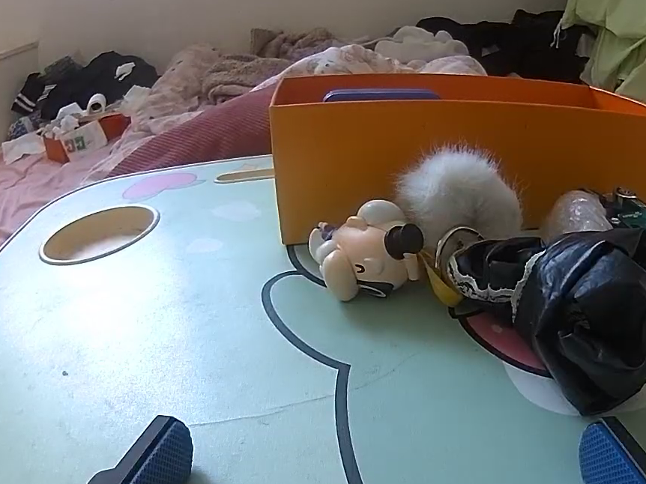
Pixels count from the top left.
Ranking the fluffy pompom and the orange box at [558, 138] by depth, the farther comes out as the orange box.
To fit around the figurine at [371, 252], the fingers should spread four centimetres.
